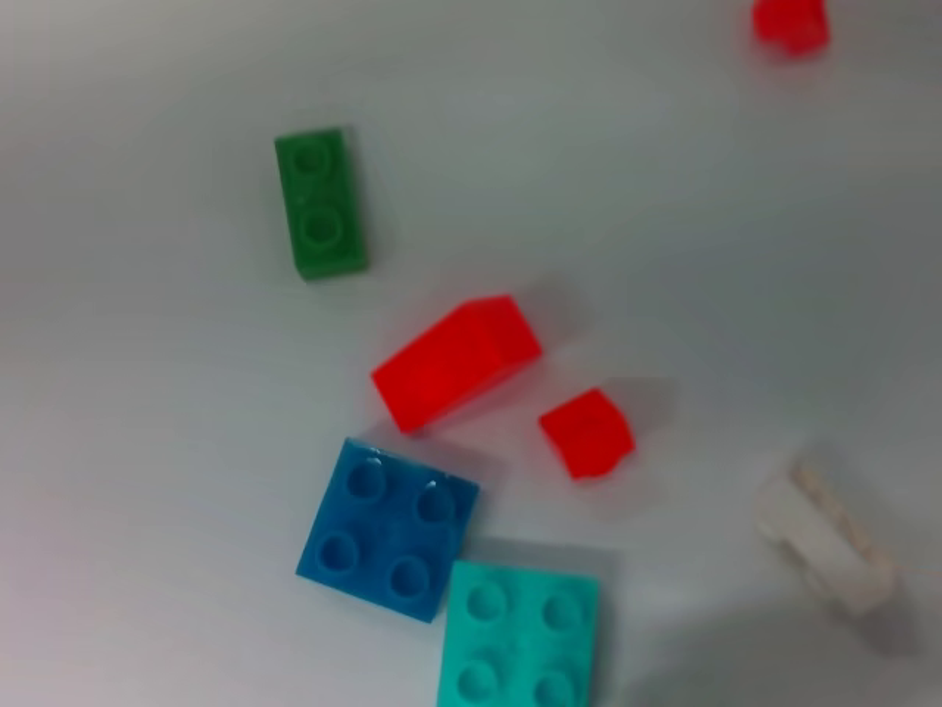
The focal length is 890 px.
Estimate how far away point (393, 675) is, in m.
0.197
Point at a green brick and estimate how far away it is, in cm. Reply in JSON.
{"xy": [315, 168], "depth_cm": 20.5}
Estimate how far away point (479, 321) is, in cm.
18.6
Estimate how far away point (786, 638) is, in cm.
19.6
